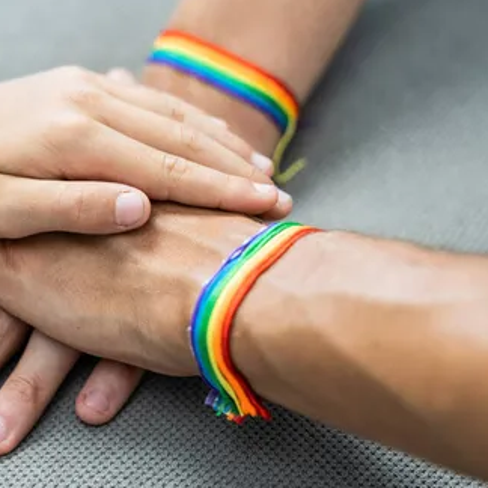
Prompt: Checking: how far is the rainbow wristband at (225, 312) from my camera right now, in mm?
Response: 551 mm

Prompt: depth of the point at (449, 70)
Report lengths in mm.
Response: 687 mm

Prompt: How far are the rainbow wristband at (225, 312) and the point at (449, 70) from each other, in mm?
Response: 202 mm

Prompt: Roughly how far is the point at (362, 109) from the point at (161, 202) in the actual scene, in mm?
Response: 125 mm

Prompt: How far away does the point at (170, 143) sit from the point where this was shot, in mm?
Response: 616 mm

Prompt: For this image, determine the depth of the point at (362, 109). Report lengths in mm.
Response: 685 mm

Prompt: How far back from the lens is the point at (161, 202), in mm?
Response: 612 mm

